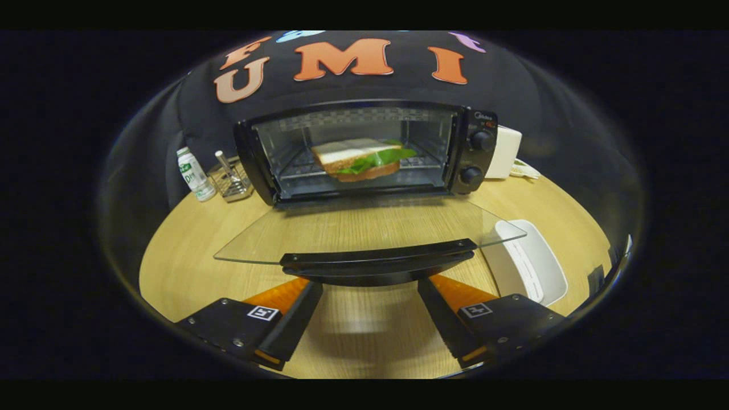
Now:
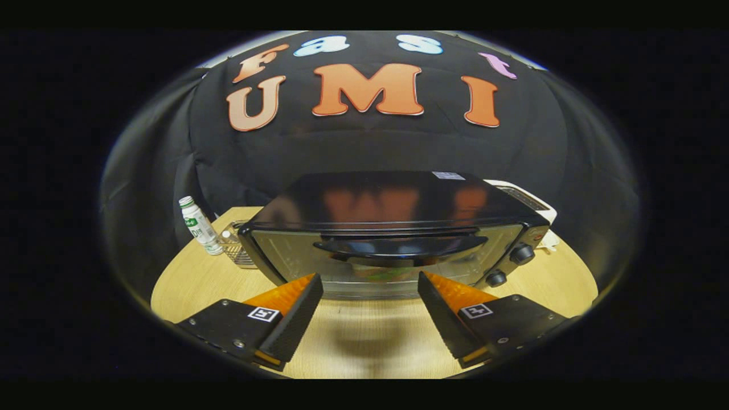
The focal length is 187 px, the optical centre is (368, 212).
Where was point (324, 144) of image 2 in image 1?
[305, 103]
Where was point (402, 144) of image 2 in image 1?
[376, 98]
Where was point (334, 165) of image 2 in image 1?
hidden
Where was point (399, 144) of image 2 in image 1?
[373, 98]
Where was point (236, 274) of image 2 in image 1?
[225, 211]
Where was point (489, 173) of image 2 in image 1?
hidden
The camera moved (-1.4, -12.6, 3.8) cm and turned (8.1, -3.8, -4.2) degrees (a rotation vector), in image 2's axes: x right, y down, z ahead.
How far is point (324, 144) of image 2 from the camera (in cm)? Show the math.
In image 1: (305, 103)
Lens distortion: too large to triangulate
Depth by eye ≈ 57.6 cm
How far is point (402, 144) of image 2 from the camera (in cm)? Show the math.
In image 1: (376, 98)
Lens distortion: too large to triangulate
Depth by eye ≈ 56.8 cm
